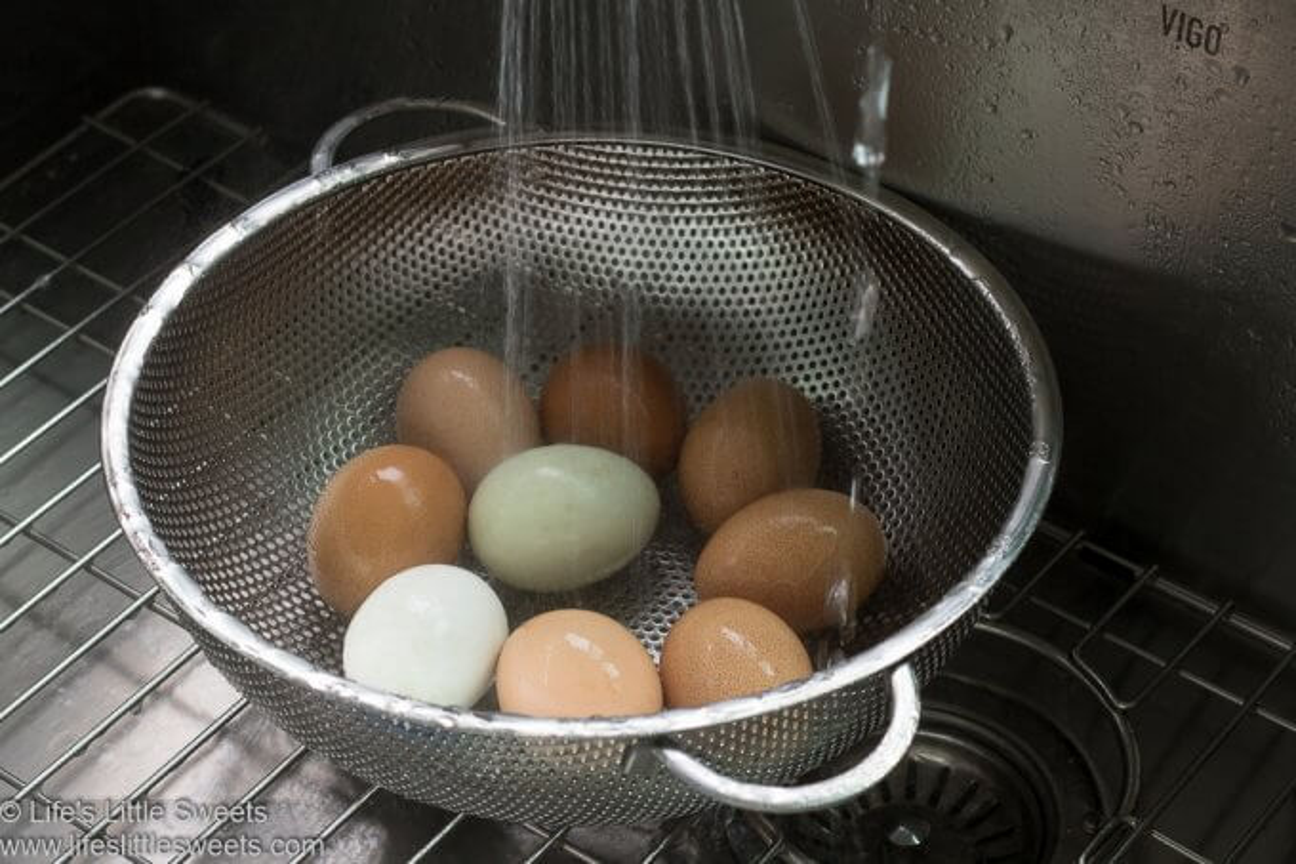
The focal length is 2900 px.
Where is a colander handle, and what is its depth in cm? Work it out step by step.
Position in the image: (820, 788)
Edges: (704, 794), (917, 731)
Apparent size = sqrt((917 - 704)^2 + (794 - 731)^2) = 222 px
True size ≈ 5.5 cm
Distance = focal length * true size / apparent size = 2900 * 5.5 / 222 = 71.8 cm
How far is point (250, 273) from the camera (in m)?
0.87
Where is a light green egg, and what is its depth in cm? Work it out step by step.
Position in the image: (563, 517)
Edges: (469, 534), (660, 498)
Apparent size = sqrt((660 - 469)^2 + (534 - 498)^2) = 194 px
True size ≈ 5.7 cm
Distance = focal length * true size / apparent size = 2900 * 5.7 / 194 = 85.2 cm
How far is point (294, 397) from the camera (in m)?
0.90
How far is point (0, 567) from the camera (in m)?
0.90
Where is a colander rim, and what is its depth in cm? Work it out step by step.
Position in the image: (574, 727)
Edges: (101, 452), (1054, 468)
Apparent size = sqrt((1054 - 101)^2 + (468 - 452)^2) = 953 px
True size ≈ 25.7 cm
Distance = focal length * true size / apparent size = 2900 * 25.7 / 953 = 78.2 cm
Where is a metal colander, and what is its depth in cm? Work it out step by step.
Position in the image: (578, 269)
Edges: (105, 430), (1051, 452)
Apparent size = sqrt((1051 - 105)^2 + (452 - 430)^2) = 946 px
True size ≈ 28.5 cm
Distance = focal length * true size / apparent size = 2900 * 28.5 / 946 = 87.4 cm
